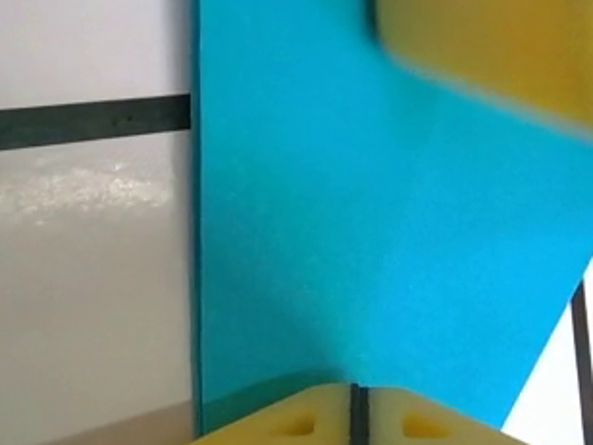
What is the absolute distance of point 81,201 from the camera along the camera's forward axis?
0.265 feet

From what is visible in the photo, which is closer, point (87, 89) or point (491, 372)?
point (87, 89)

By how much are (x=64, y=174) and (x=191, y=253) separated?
0.055 feet

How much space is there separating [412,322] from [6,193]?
2.19 inches

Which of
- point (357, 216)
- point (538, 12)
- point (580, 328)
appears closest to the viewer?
point (538, 12)

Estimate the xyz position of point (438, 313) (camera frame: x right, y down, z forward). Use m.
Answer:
(0.020, 0.013, 0.108)

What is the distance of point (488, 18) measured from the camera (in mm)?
82

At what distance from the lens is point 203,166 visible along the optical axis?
0.087 metres

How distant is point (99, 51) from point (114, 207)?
1.7 cm

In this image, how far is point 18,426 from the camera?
7.9 cm

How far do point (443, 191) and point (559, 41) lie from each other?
3.6cm

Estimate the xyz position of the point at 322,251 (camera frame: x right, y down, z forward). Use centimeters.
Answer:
(0.3, 0.4, 9.7)

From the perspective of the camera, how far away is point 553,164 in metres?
0.120

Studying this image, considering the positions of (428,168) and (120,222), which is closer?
(120,222)

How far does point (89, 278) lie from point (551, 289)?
7.4 centimetres

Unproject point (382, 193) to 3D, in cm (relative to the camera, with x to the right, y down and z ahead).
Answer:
(1.2, -0.4, 10.1)

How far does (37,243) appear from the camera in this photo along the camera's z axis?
0.258ft

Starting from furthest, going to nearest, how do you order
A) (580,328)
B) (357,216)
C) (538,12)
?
1. (580,328)
2. (357,216)
3. (538,12)

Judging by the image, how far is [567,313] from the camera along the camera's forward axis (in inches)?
4.89

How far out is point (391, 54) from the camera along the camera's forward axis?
9.7 cm

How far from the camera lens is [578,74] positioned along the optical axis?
0.074 metres

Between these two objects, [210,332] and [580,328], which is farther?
[580,328]
